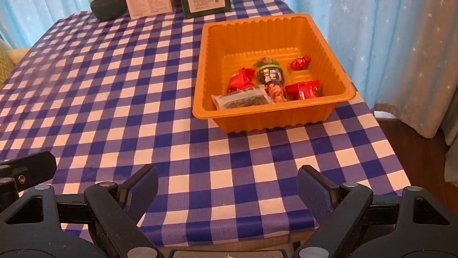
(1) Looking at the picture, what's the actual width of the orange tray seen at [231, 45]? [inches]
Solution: around 8.6in
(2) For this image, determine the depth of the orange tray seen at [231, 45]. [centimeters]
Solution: around 58.8cm
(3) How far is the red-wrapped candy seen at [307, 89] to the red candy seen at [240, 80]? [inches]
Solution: around 4.5in
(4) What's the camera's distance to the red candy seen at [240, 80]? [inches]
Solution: around 19.1in
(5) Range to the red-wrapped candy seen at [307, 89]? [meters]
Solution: around 0.431m
